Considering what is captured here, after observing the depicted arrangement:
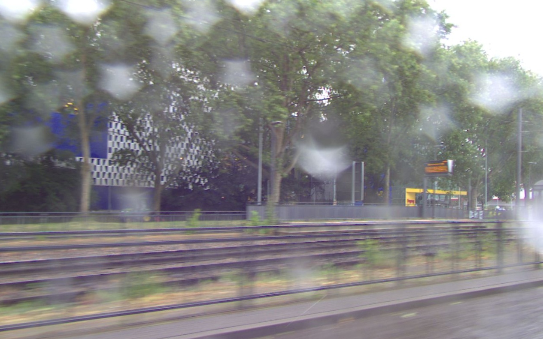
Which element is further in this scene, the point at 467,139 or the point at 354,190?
the point at 467,139

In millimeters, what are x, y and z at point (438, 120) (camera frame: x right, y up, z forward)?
(15035, 4199, 40414)

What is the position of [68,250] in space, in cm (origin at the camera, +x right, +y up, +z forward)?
(-598, -228, 1182)

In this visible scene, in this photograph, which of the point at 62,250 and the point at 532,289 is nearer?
the point at 532,289

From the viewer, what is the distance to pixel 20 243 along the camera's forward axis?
1146 centimetres

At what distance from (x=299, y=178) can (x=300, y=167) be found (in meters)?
3.59

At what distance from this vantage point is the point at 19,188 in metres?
34.6

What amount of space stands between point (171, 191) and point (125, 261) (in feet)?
116

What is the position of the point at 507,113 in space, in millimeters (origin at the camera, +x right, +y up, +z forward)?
(25790, 5849, 49739)

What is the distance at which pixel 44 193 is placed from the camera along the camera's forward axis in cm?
3343

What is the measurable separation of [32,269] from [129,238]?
464cm

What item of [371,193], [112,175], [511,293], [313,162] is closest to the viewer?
[511,293]

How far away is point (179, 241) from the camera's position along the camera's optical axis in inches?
557

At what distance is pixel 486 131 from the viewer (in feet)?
170

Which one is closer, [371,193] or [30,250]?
[30,250]

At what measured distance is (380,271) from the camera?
775cm

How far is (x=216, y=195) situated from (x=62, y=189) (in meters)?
15.6

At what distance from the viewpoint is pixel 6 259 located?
9774 mm

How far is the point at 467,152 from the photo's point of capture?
48.8 m

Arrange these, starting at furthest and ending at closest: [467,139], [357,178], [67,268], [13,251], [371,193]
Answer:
1. [371,193]
2. [467,139]
3. [357,178]
4. [13,251]
5. [67,268]

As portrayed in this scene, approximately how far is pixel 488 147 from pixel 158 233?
51439 millimetres

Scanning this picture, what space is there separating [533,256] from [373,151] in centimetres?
3408

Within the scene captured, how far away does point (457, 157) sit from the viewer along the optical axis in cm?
4910
